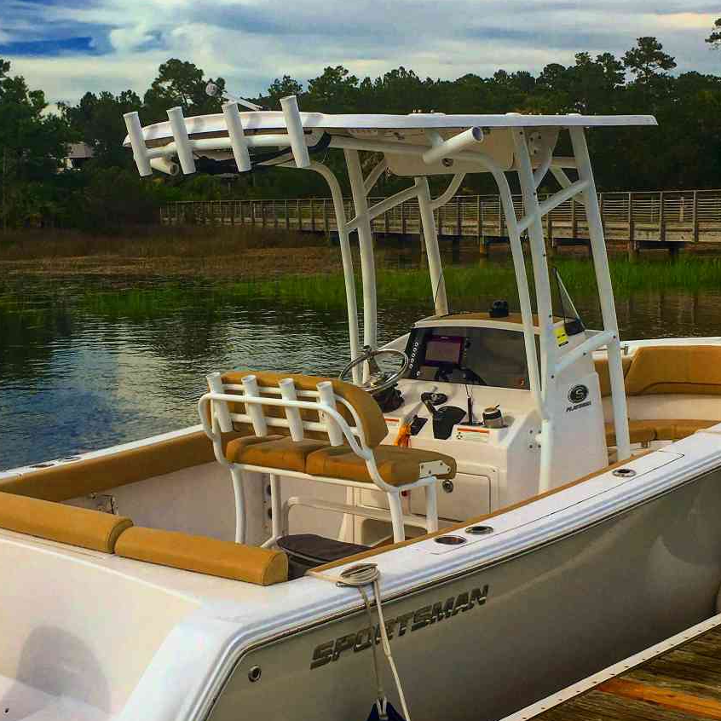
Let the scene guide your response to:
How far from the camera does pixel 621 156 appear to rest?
184 ft

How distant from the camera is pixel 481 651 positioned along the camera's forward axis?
480 cm

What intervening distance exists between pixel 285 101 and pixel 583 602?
7.57 ft

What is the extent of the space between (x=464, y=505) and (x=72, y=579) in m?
2.27

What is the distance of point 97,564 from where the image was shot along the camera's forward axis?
421cm

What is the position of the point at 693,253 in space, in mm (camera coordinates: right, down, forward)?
(9101, -2934, 36612)

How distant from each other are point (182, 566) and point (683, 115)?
56.4m

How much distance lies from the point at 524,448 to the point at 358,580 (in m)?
1.93

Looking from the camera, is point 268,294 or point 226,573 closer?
point 226,573

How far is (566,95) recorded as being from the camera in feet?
212

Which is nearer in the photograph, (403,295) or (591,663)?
(591,663)

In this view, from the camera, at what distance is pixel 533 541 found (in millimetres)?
4844

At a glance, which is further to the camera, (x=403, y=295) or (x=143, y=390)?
(x=403, y=295)

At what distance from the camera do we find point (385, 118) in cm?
484

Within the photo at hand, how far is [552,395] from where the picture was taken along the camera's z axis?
5917 millimetres

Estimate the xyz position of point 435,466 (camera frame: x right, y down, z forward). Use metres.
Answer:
(0.30, 0.43, 5.32)

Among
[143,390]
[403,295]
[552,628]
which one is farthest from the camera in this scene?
[403,295]

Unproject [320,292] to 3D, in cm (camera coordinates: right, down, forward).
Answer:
(-89, -151, 2937)

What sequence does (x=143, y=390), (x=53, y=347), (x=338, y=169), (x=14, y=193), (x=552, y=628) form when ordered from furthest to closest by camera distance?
(x=14, y=193) → (x=53, y=347) → (x=143, y=390) → (x=338, y=169) → (x=552, y=628)

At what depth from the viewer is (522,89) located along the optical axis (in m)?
77.0

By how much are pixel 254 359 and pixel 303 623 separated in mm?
15297

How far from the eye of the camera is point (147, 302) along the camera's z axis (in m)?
29.3

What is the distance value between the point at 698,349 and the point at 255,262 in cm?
3290
